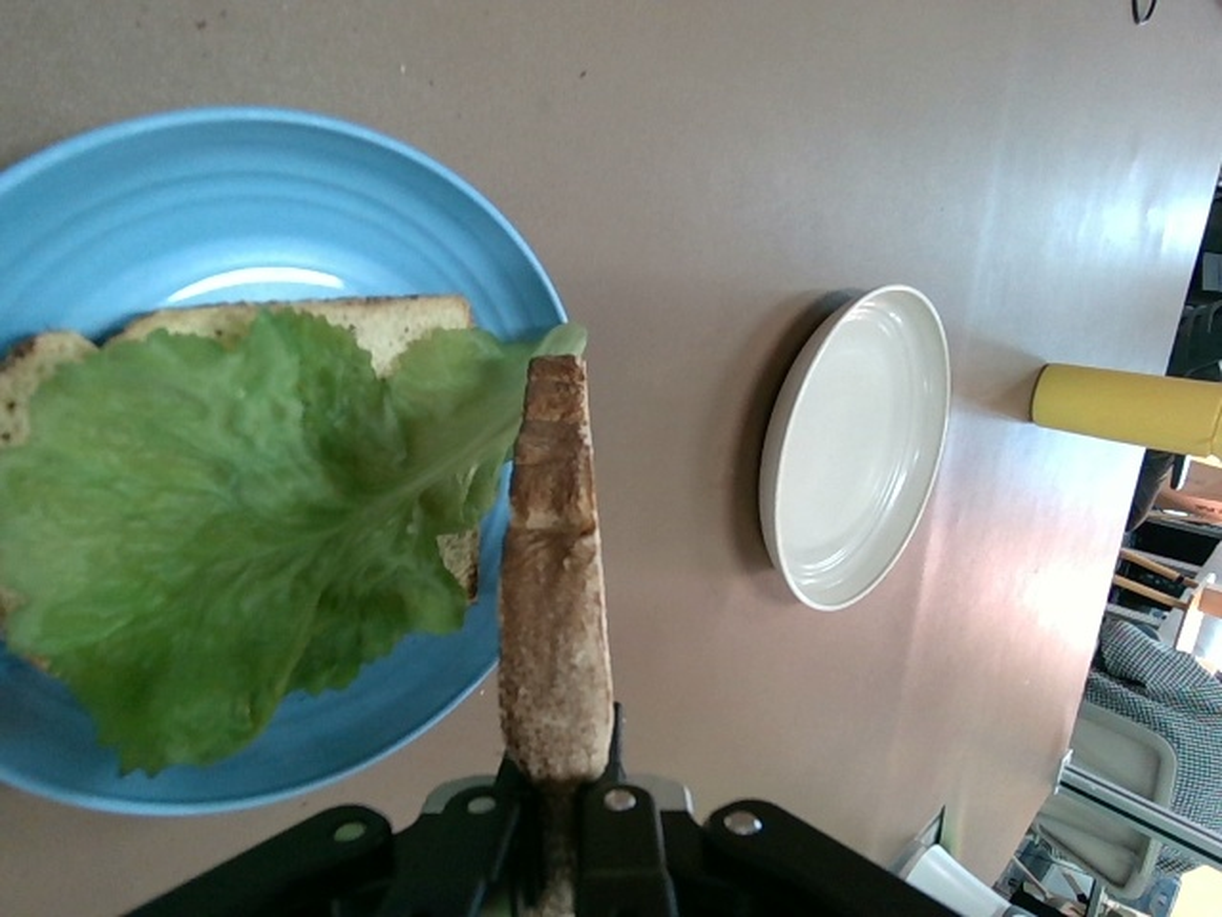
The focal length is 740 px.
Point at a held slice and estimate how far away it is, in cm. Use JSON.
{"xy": [556, 574], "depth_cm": 13.1}
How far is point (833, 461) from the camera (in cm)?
46.1
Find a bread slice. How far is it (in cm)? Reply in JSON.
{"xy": [400, 325], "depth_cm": 22.8}
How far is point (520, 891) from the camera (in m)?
0.121
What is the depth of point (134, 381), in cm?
17.4
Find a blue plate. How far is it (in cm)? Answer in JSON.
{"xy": [230, 174], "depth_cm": 19.2}
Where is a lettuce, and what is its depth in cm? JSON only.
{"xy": [212, 514], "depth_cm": 19.3}
